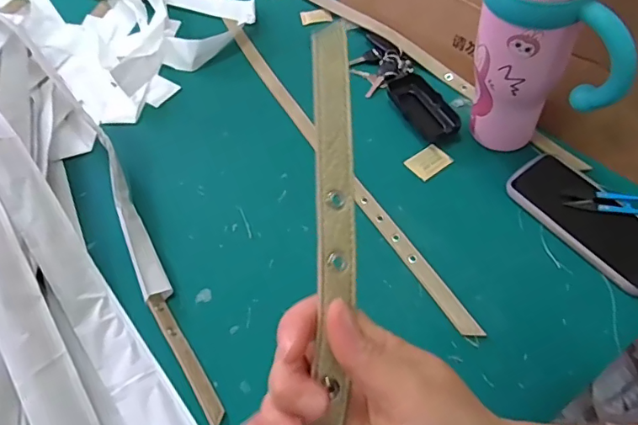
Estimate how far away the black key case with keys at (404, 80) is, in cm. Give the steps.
Edges: (359, 56), (457, 135)
True span: about 16.7 cm
Span in the image = sqrt((457 - 359)^2 + (135 - 56)^2) = 126 px
Focal length: about 500 px
Depth = focal length * true span / span in the image = 500 * 16.7 / 126 = 66.3 cm
